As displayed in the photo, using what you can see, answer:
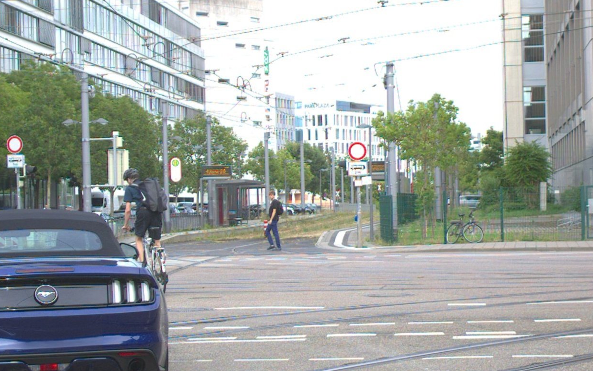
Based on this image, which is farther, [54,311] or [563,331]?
[563,331]

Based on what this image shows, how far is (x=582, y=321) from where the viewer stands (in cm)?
1757

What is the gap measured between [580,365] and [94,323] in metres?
4.47

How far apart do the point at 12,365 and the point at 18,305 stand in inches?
15.0

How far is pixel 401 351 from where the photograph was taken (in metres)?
14.9

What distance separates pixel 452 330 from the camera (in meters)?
16.7

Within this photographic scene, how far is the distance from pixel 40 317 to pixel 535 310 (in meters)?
9.64

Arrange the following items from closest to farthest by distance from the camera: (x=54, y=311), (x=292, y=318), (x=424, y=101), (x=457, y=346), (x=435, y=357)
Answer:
(x=54, y=311) → (x=435, y=357) → (x=457, y=346) → (x=292, y=318) → (x=424, y=101)

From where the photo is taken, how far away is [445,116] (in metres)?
55.9

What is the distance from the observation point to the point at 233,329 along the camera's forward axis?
17816 mm

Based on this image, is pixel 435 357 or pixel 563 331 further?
pixel 563 331

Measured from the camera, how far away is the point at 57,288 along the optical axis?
1076cm

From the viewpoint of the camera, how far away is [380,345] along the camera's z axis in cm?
1535

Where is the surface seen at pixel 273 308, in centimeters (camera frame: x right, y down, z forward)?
(-29, 155, 2093)

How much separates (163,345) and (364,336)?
557cm

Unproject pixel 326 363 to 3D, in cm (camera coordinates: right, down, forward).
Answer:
(25, 149, 1389)

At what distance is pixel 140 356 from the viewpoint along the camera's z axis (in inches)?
414

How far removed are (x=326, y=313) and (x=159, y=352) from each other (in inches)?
348

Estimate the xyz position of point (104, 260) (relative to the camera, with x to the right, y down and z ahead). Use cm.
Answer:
(-133, 52, 1138)

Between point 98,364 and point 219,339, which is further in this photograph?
point 219,339

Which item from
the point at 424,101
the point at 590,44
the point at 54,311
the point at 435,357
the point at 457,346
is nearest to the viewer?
the point at 54,311

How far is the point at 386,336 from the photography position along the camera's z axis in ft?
53.2

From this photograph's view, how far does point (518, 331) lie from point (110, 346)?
672cm
